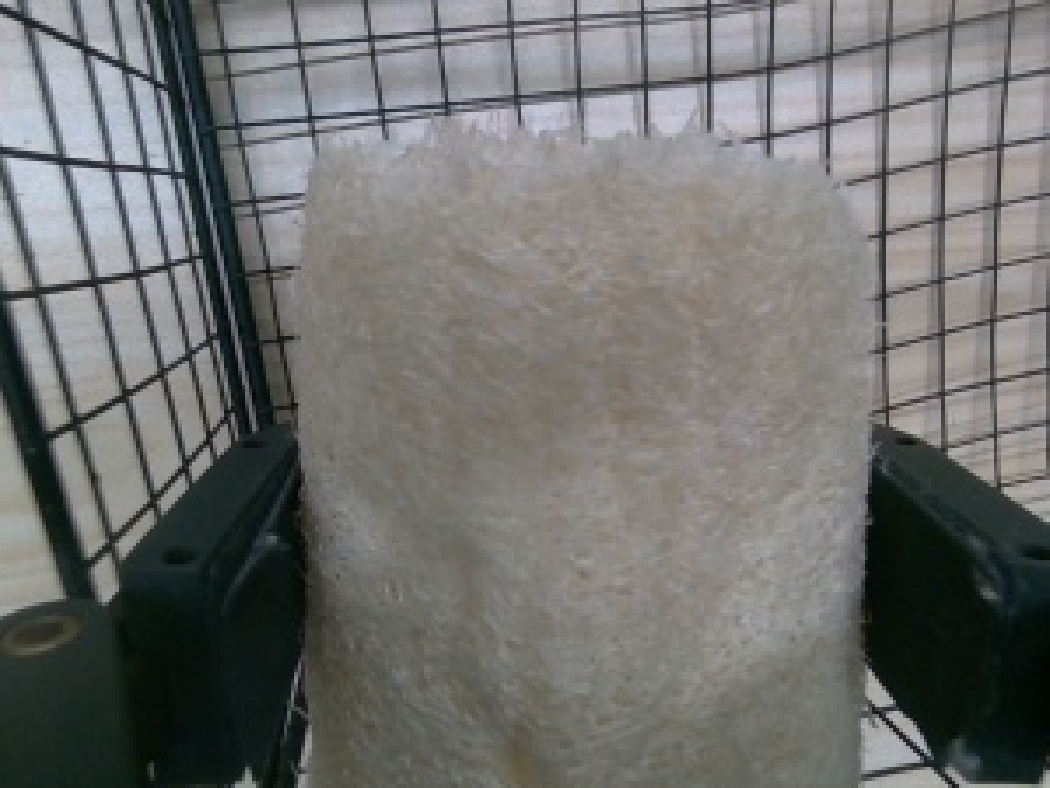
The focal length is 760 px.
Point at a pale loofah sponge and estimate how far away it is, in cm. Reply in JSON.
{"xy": [586, 316], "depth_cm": 6.6}
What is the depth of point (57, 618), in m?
0.06
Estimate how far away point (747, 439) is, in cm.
7.0
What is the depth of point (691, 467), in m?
0.07
